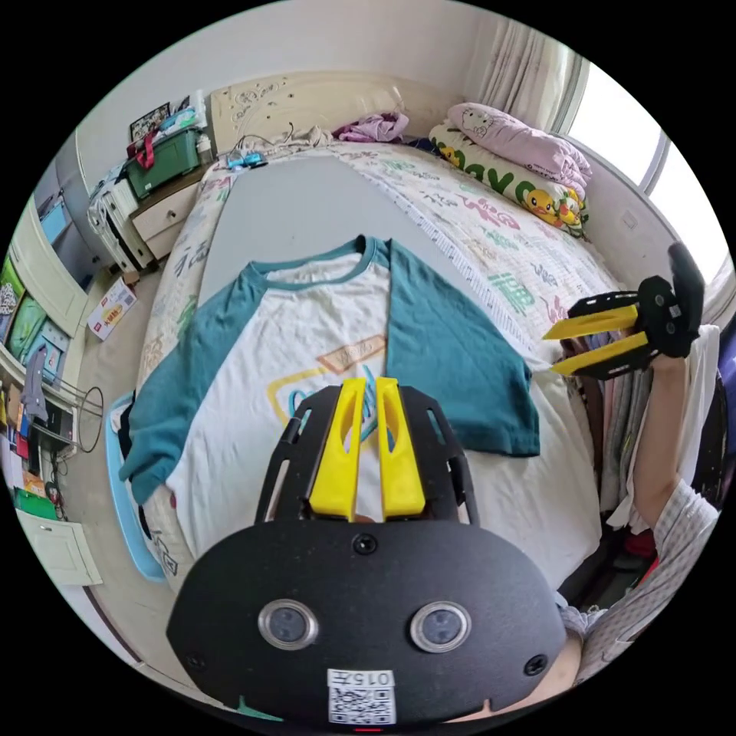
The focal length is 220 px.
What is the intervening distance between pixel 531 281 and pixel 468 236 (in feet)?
0.588

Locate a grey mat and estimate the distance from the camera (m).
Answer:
(307, 199), 0.429 m

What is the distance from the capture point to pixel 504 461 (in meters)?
0.211

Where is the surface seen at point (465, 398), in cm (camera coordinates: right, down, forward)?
(11.1, 2.8, 23.5)

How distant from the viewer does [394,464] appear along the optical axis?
2.88 inches

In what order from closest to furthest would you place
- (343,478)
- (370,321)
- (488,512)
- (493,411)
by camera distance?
(343,478) < (488,512) < (493,411) < (370,321)

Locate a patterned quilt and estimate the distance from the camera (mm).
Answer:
[498, 252], 404 mm

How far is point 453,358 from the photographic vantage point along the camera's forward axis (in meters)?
0.255

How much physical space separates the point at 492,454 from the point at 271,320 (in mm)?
319

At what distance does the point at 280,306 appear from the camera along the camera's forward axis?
27.1cm

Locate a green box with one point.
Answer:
[165, 158]

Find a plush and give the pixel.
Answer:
[521,153]

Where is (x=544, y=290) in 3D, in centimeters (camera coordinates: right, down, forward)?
(39.6, -18.9, 37.2)

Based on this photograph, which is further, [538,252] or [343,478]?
[538,252]

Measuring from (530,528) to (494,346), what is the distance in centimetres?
24.1

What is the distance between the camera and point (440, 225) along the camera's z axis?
16.51 inches

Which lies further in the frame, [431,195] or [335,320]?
[431,195]

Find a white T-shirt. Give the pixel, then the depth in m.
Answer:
(261, 360), 0.238 m

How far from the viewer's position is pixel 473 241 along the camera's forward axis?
40.7 cm

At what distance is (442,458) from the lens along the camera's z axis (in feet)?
0.242

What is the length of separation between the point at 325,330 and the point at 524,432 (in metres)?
0.280

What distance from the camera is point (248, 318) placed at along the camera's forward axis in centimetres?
26.0
